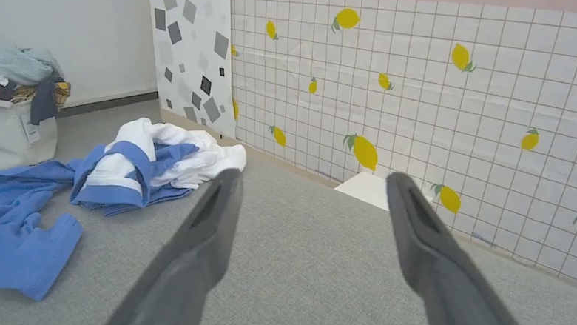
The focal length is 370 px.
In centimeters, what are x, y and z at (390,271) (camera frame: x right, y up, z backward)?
(10.3, -10.9, -36.7)

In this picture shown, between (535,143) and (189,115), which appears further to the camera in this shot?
(189,115)

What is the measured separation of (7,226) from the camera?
0.38m

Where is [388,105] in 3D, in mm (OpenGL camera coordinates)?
(270, 154, -973)

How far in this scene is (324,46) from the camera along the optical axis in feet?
3.44

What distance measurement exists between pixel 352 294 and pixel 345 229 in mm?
106

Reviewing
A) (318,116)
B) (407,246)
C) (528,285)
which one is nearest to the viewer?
(407,246)

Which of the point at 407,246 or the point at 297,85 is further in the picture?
the point at 297,85

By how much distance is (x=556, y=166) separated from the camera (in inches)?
29.29

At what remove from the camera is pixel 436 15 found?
81.8 cm

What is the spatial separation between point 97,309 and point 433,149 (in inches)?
32.37

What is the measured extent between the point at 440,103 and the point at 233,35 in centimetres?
76.8

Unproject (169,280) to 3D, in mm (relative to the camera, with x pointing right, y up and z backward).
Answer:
(-23, -23, -73)

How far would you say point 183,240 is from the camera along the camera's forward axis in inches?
3.27

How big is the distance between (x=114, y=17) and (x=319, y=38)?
1.33 m

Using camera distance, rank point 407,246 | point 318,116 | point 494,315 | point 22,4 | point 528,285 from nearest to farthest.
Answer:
point 494,315
point 407,246
point 528,285
point 318,116
point 22,4

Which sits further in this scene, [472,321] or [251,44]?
[251,44]

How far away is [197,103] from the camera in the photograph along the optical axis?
5.131 ft

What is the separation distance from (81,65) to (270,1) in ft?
4.03

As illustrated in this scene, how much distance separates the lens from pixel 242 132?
4.694ft

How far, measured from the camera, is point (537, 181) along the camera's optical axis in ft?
2.56

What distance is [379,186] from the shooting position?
3.301 feet

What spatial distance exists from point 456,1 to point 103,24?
1720mm
